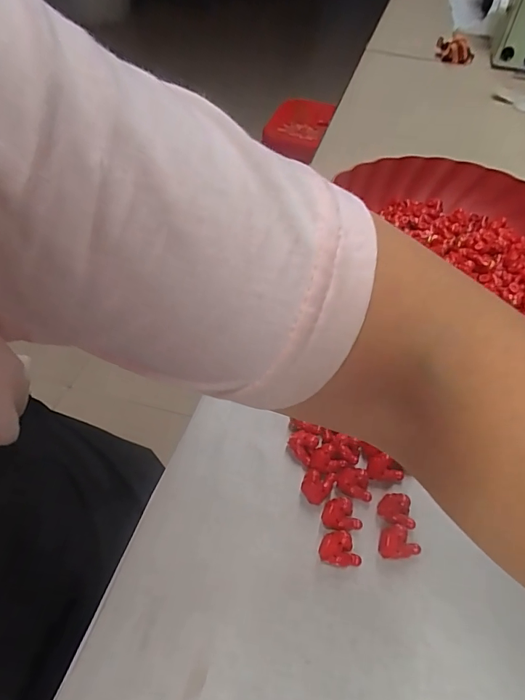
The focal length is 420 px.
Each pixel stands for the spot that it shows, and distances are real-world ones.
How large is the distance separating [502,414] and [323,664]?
6.35 inches

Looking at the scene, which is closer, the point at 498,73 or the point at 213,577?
the point at 213,577

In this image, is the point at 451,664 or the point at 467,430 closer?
the point at 467,430

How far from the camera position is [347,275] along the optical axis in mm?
125

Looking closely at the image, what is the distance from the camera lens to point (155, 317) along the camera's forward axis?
0.403 ft

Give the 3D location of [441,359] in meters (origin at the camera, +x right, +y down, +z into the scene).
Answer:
(0.057, 0.003, 0.130)

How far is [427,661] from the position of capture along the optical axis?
0.646ft

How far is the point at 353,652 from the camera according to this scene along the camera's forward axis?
200 mm

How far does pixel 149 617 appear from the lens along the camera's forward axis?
21.0 centimetres

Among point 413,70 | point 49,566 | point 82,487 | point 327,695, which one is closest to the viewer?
point 327,695

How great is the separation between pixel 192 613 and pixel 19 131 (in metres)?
0.217

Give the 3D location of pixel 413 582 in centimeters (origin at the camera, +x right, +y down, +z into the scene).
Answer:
(8.7, 13.3, 22.4)

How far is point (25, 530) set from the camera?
26.6cm

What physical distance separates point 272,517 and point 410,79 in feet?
3.229

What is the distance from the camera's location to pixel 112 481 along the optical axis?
327 mm

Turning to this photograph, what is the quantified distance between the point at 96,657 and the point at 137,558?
47 mm

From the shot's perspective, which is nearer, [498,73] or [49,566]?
[49,566]

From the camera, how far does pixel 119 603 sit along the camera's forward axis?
21.2 cm

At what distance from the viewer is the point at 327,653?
0.199 metres

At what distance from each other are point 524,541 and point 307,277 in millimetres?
117

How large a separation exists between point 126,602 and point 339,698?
0.117m

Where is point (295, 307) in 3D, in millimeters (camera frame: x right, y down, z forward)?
(10, -12, 122)

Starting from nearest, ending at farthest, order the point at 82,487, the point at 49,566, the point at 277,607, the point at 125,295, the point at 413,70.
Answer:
the point at 125,295 → the point at 277,607 → the point at 49,566 → the point at 82,487 → the point at 413,70
